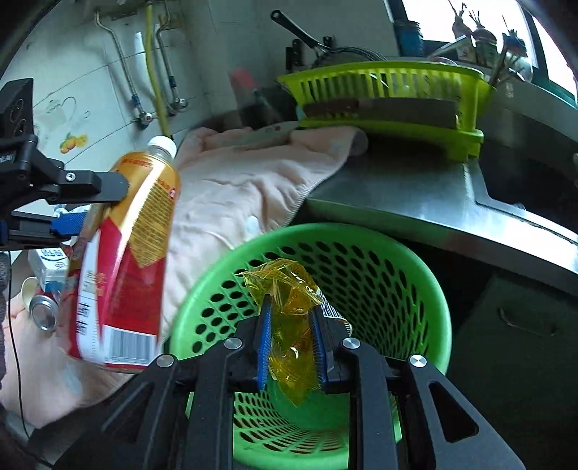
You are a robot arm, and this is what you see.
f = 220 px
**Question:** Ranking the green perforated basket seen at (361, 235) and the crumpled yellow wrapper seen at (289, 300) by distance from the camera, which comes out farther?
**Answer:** the green perforated basket

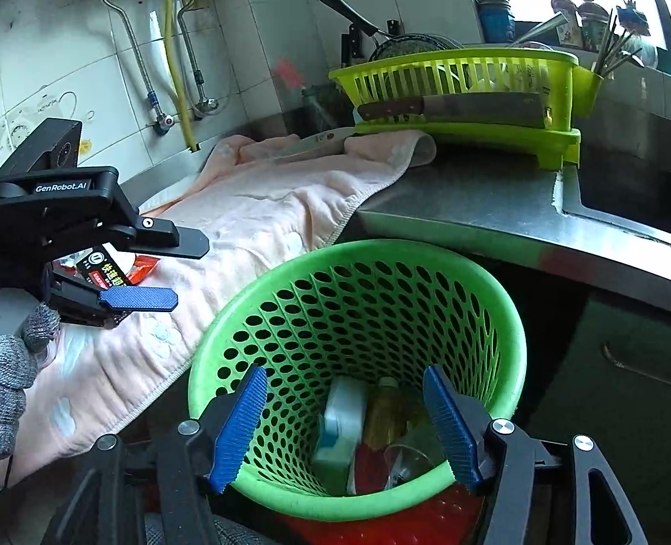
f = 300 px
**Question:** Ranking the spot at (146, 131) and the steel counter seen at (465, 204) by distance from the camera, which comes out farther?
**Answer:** the spot at (146, 131)

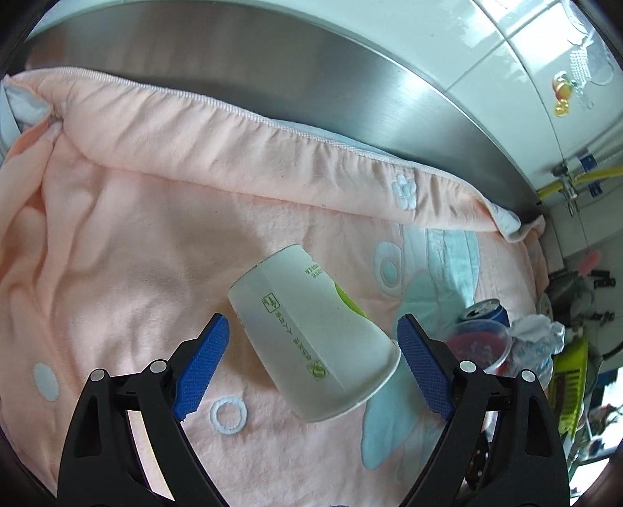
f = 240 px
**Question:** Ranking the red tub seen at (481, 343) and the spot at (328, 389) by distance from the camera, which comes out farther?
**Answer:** the red tub seen at (481, 343)

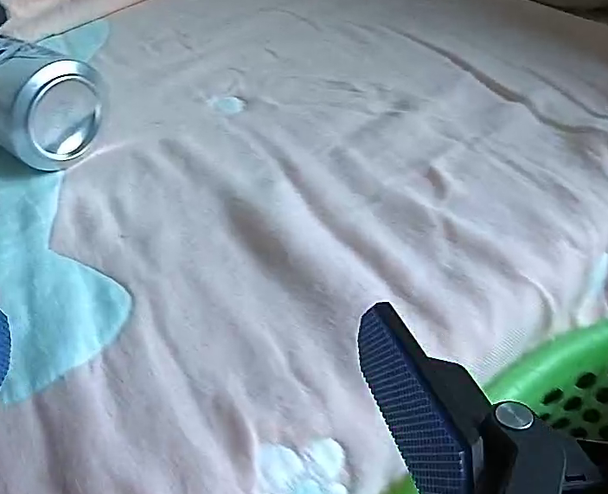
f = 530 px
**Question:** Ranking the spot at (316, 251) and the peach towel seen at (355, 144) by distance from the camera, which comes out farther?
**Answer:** the peach towel seen at (355, 144)

